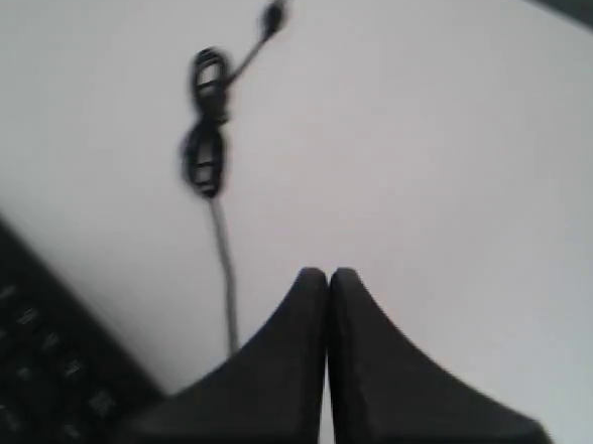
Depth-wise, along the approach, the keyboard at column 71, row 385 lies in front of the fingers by 3 inches.
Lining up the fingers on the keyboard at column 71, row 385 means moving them 4 inches to the left and 3 inches down.
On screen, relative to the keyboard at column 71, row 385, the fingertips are higher.
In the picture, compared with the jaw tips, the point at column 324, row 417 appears lower.
